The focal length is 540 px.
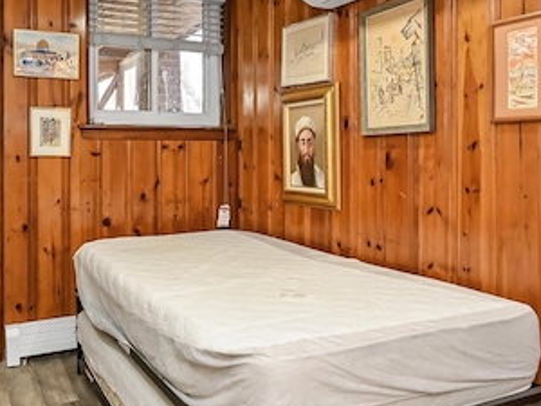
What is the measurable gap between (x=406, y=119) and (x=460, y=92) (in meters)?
0.27

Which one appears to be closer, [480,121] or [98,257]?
[480,121]

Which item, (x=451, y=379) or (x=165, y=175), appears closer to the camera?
(x=451, y=379)

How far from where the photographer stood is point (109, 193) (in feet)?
10.9

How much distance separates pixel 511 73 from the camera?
1.86 metres

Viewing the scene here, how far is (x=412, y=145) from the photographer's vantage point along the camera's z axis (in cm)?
231

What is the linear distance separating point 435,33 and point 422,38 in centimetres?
5

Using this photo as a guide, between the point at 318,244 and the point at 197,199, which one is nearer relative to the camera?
the point at 318,244

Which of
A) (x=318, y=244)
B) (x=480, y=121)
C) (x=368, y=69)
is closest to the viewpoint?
(x=480, y=121)

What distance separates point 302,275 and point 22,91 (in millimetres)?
1985

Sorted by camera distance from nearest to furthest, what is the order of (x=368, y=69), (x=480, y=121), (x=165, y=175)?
(x=480, y=121) → (x=368, y=69) → (x=165, y=175)

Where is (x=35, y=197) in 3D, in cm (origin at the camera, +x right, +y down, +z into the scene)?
(-139, -3, 309)

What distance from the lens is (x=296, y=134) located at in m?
3.00

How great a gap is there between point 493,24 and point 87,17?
230 centimetres

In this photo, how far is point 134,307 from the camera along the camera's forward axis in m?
1.88

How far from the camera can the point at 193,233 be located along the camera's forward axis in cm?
326

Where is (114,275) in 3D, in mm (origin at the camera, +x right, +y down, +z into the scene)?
(-629, 284, 2155)

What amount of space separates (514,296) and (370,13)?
130cm

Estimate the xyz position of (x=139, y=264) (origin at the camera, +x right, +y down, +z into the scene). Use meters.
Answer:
(-0.56, 0.26, 2.30)

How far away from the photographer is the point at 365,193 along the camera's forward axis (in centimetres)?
258

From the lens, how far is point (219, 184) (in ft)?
12.1

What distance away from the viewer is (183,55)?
139 inches

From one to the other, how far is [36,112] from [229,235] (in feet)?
4.39
